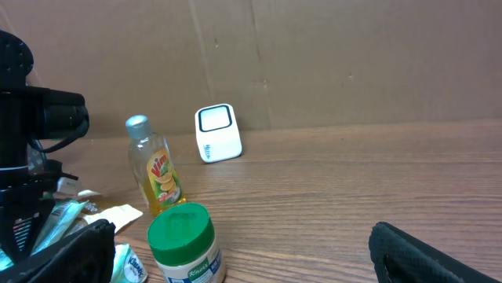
Relative to my fingers, the yellow bottle is on my left.
In the pointing direction, the distance still to close between the jaws and the yellow bottle is 24 cm.
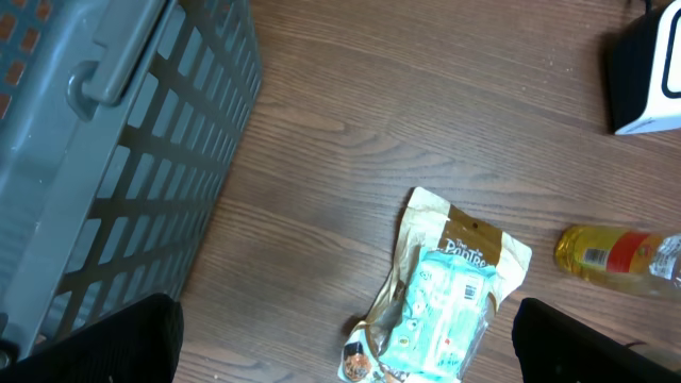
Relative to my fingers, the yellow bottle is on my right.
In the pointing direction, the distance still to close between the jaws and the yellow bottle is 18 cm.
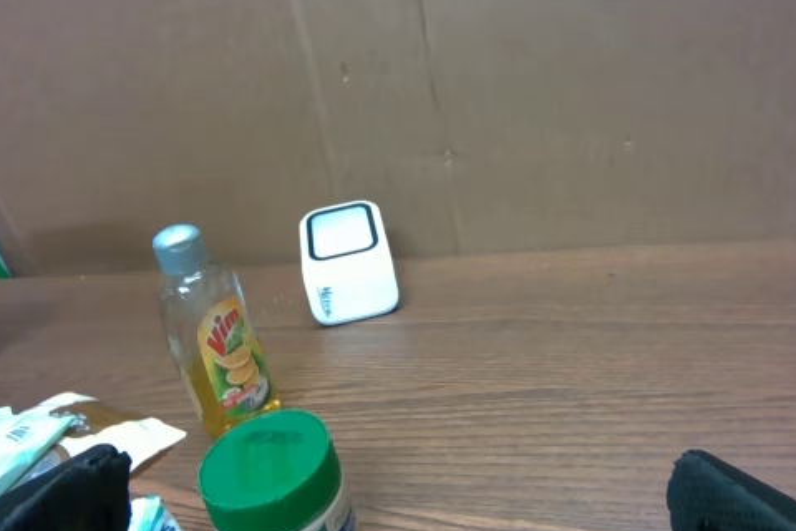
Relative to my fingers, the yellow bottle is on my left.
In the pointing direction, the distance still to close between the jaws and the yellow bottle is 24 cm.
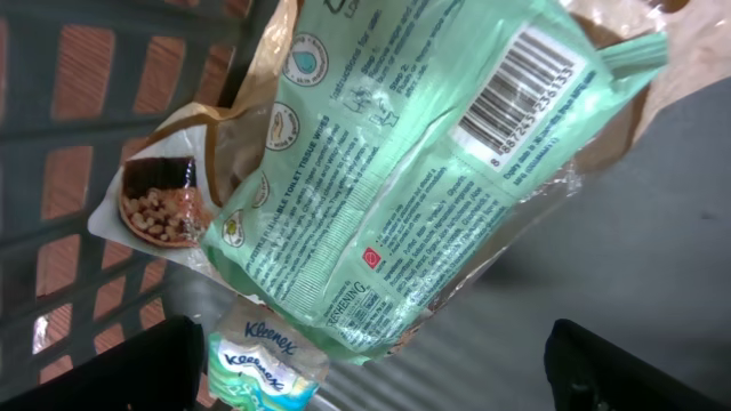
In the pointing direction, the distance still to close between the jaws and the red label is 2 cm.
